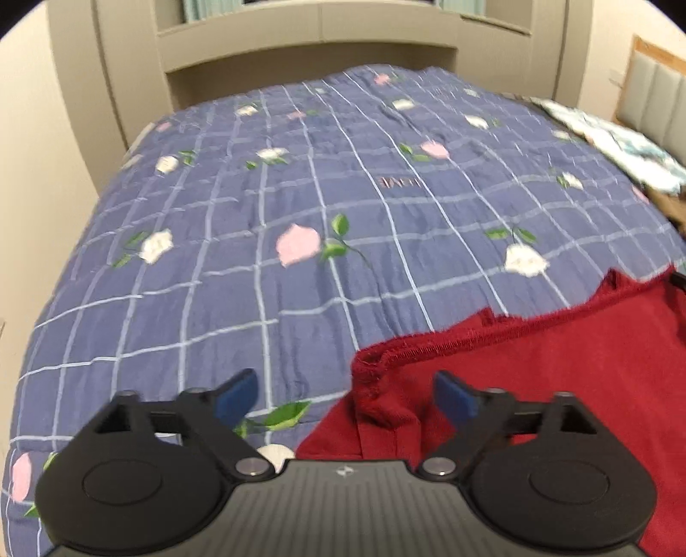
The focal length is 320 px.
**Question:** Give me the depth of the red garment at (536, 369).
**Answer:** Approx. 0.188 m

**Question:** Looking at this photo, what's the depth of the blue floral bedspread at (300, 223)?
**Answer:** Approx. 0.323 m

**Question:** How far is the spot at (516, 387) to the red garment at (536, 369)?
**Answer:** Approx. 0.024 m

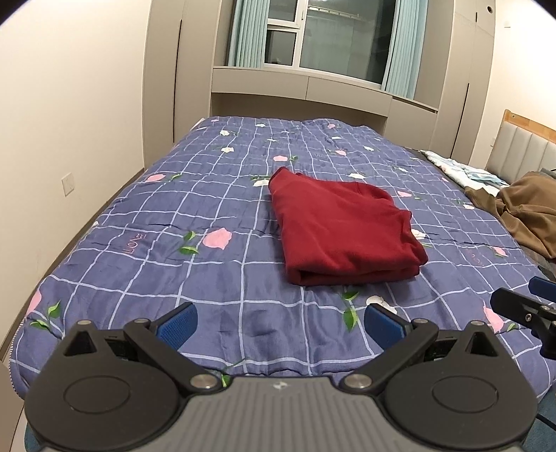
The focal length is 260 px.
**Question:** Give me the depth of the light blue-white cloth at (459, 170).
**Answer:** Approx. 1.181 m

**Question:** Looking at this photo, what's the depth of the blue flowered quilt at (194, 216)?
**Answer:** Approx. 0.420 m

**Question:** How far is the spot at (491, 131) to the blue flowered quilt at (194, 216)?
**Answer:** Approx. 2.625 m

